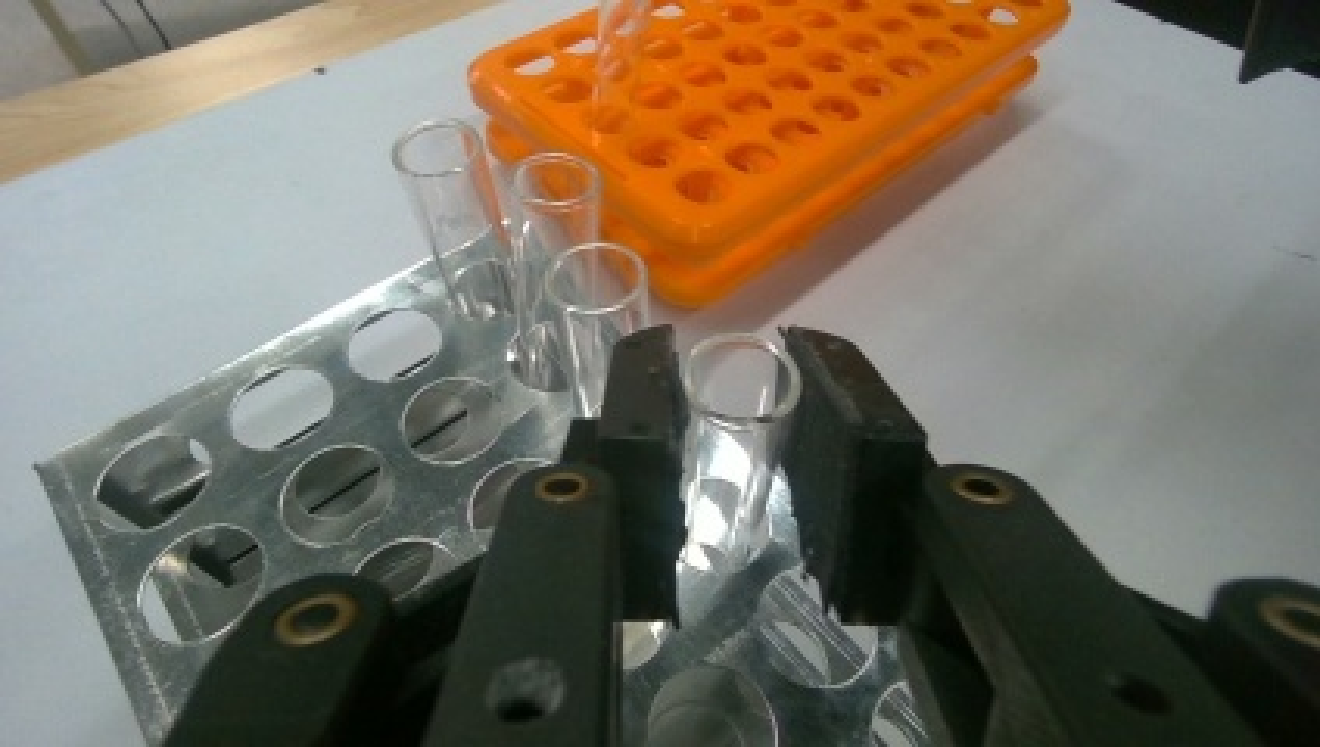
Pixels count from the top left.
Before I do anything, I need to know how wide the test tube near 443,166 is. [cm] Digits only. 1.2
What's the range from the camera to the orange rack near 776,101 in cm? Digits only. 23.8
